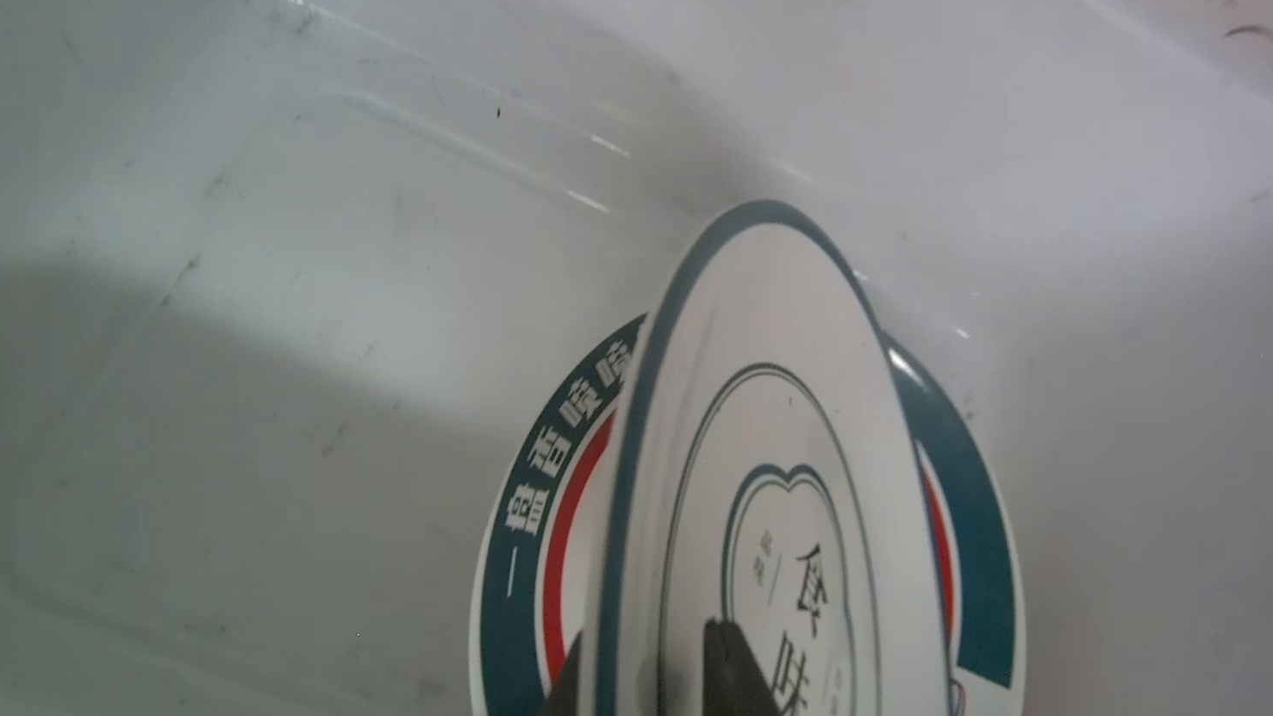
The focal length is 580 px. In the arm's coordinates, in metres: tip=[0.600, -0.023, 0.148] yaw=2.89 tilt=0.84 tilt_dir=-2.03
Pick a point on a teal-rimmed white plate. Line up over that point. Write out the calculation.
Teal-rimmed white plate: pixel (778, 370)
Going straight down, the gripper lands at: (656, 661)
Error right in the image ≈ 0.036 m
Error up in the image ≈ 0.054 m
Image right, in the arm's axes = (cos(yaw), sin(yaw)) = (cos(2.89), sin(2.89)) = (-0.969, 0.249)
Image up, in the arm's axes = (-sin(yaw), cos(yaw)) = (-0.249, -0.969)
Move = error right × image right + error up × image up = 0.036 × (-0.969, 0.249) + 0.054 × (-0.249, -0.969) = (-0.048, -0.043) m
Target = tip + move = (0.600, -0.023) + (-0.048, -0.043) = (0.552, -0.066) m
Distance to move = √((-0.048)² + (-0.043)²) = 0.064 m
Lined up before the move (within 0.02 m)? 0.064 ≥ 0.02, so no
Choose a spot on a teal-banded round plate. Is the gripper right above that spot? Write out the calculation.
Teal-banded round plate: pixel (537, 533)
Going straight down, the gripper lands at: (656, 661)
Error right in the image ≈ -0.018 m
Error up in the image ≈ 0.020 m
Image right, in the arm's axes = (cos(yaw), sin(yaw)) = (cos(2.89), sin(2.89)) = (-0.969, 0.249)
Image up, in the arm's axes = (-sin(yaw), cos(yaw)) = (-0.249, -0.969)
Move = error right × image right + error up × image up = -0.018 × (-0.969, 0.249) + 0.020 × (-0.249, -0.969) = (0.012, -0.024) m
Target = tip + move = (0.600, -0.023) + (0.012, -0.024) = (0.612, -0.047) m
Distance to move = √(0.012² + (-0.024)²) = 0.027 m
Lined up (within 0.02 m)? 0.027 ≥ 0.02, so no
